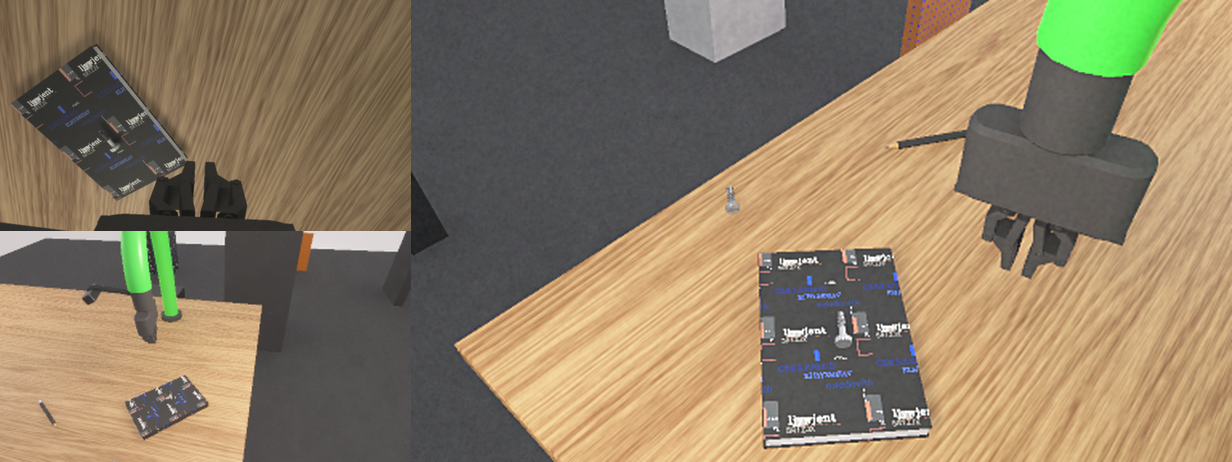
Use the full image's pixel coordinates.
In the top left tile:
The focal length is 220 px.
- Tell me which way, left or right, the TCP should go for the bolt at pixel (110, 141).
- left
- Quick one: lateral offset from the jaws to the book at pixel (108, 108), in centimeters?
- 11.9 centimeters to the left
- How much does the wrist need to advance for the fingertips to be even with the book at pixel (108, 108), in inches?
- 4.5 inches
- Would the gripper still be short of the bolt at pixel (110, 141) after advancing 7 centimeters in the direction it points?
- yes
